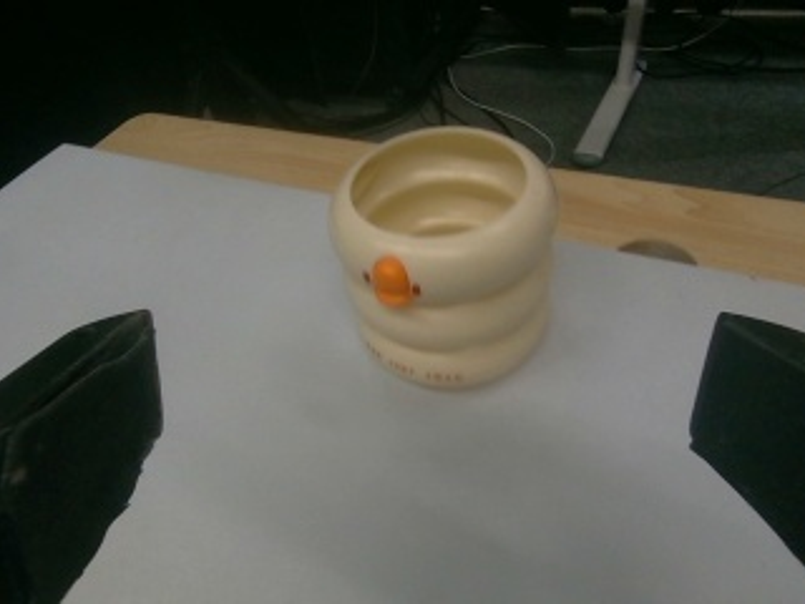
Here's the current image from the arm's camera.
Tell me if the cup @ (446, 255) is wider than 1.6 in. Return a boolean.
true
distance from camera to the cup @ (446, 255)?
~8 in
